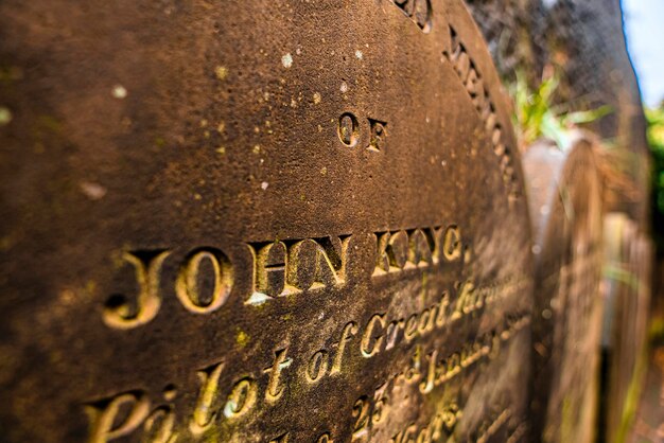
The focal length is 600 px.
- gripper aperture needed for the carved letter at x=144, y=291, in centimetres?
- That'd be about 3.8 centimetres.
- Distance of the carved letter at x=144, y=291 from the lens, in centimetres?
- 39.0 centimetres or so.
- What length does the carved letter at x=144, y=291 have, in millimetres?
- I'd put the carved letter at x=144, y=291 at 55 millimetres.
